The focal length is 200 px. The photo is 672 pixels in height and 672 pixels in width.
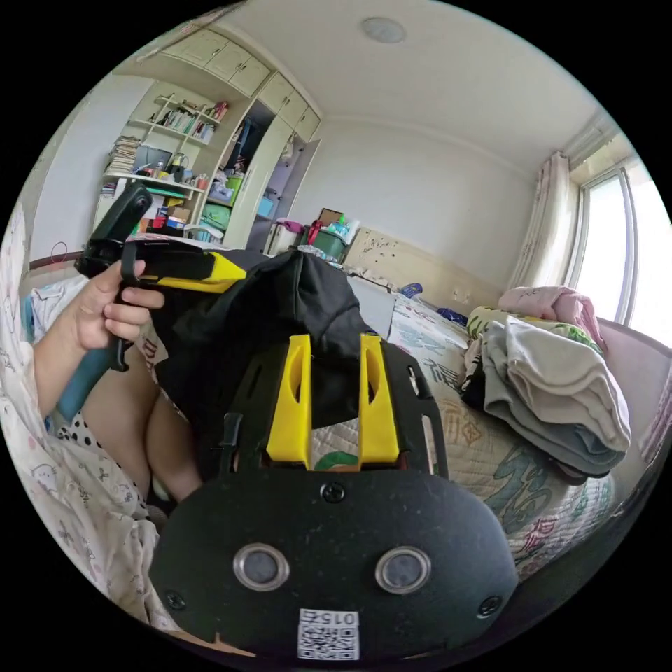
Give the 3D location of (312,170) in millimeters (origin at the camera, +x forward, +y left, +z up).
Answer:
(2584, 407, 2838)

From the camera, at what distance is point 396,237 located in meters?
2.499

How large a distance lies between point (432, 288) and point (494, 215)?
1512 mm

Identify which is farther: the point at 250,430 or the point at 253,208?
the point at 253,208

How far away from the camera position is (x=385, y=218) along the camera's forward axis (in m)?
2.483

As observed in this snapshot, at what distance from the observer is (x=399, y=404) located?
7.5 centimetres

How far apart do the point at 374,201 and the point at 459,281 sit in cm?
167.6

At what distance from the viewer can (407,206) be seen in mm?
2344

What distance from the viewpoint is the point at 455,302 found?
2.407m

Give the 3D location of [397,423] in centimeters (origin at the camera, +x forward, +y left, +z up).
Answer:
(6.8, -2.3, -3.1)

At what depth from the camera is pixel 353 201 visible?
8.376 feet

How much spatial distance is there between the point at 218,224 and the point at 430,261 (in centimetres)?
302.6

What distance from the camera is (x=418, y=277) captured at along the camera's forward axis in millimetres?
2491

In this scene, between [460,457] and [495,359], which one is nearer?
[460,457]

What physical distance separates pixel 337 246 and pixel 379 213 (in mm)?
833

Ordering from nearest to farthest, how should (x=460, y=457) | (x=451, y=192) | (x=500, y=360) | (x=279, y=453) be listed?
(x=279, y=453)
(x=460, y=457)
(x=500, y=360)
(x=451, y=192)

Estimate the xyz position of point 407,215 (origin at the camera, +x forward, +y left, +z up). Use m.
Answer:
(2.375, -1.009, 1.764)

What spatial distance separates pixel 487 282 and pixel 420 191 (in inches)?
63.21

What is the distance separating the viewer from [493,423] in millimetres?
252

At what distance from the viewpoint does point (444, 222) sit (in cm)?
222.5

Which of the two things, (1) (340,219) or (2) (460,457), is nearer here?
(2) (460,457)

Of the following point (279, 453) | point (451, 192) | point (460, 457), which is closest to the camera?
point (279, 453)

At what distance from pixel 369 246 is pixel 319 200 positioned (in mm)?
1157
